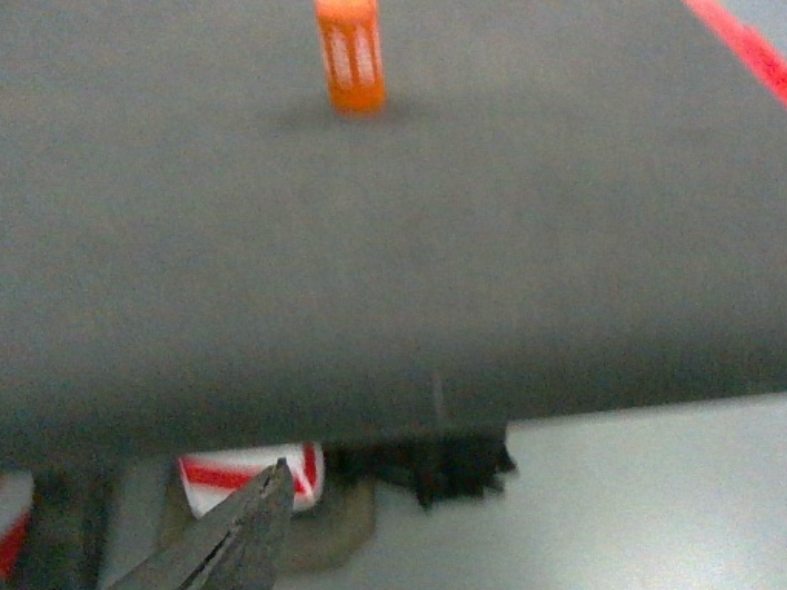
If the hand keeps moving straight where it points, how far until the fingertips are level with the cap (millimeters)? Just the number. 417
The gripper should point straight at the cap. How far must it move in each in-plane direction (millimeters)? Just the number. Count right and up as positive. [-98, 61]
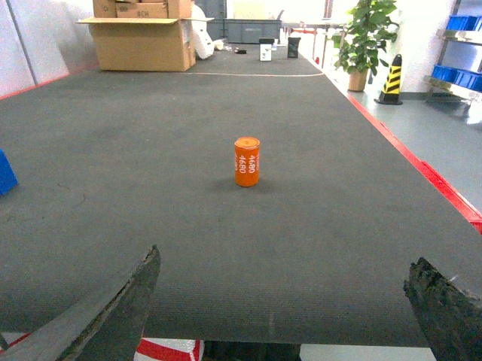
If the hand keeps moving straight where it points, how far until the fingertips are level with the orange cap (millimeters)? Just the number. 403
